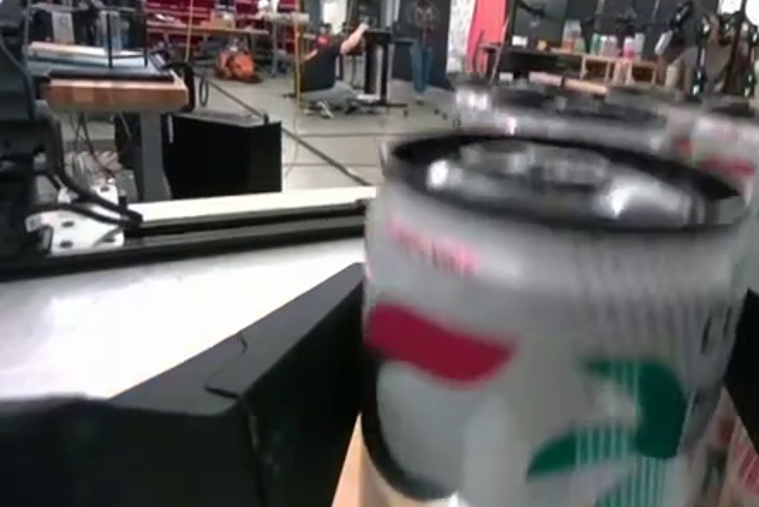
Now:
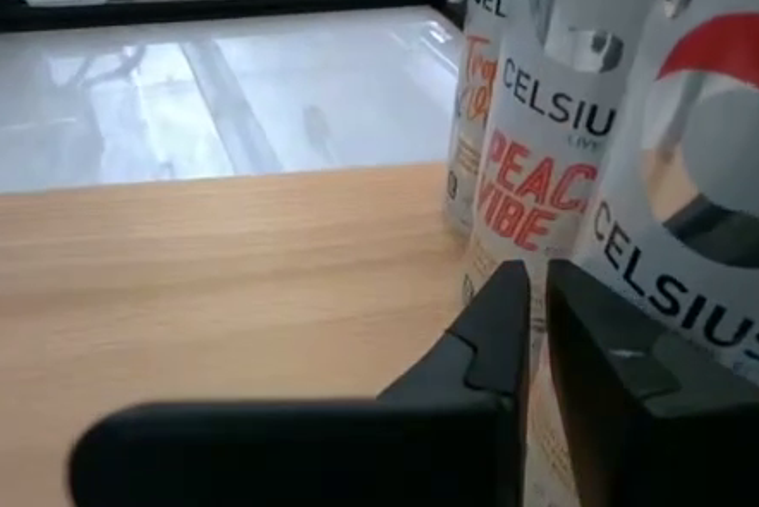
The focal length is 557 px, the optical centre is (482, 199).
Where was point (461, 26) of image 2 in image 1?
hidden
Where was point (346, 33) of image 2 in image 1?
[333, 261]
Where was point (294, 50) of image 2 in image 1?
[286, 279]
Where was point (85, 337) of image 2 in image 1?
out of view
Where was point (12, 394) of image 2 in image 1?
out of view
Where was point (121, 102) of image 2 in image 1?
[122, 336]
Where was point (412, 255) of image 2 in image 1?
hidden
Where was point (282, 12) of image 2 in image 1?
[275, 247]
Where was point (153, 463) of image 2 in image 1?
on the gripper
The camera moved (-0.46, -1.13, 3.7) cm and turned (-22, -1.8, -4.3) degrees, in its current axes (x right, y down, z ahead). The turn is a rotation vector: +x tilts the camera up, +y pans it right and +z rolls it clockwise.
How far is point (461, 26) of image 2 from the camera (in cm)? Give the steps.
Match in image 1: hidden, so can't triangulate
Depth ≈ 50.8 cm
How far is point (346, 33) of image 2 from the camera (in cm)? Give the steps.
Match in image 1: (333, 261)
Lens distortion: small
With the camera's turn undone = (333, 261) rotated by (22, 1.8, 4.3) degrees = (351, 32)
Disparity in x = 351 - 346 = 5 px, too small to triangulate
Depth ≈ 47.4 cm
